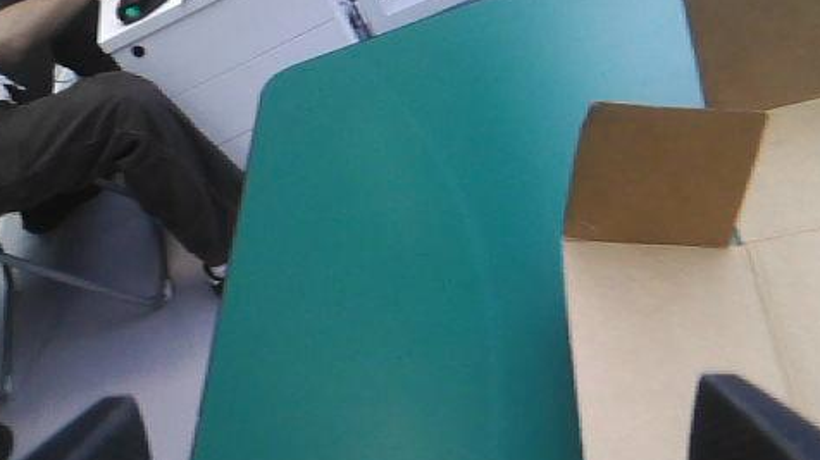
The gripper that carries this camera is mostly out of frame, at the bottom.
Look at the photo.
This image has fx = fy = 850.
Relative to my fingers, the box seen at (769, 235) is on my right.
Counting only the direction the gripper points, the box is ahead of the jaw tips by 310 mm.
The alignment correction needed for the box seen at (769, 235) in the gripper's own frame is 188 mm right and 91 mm down.
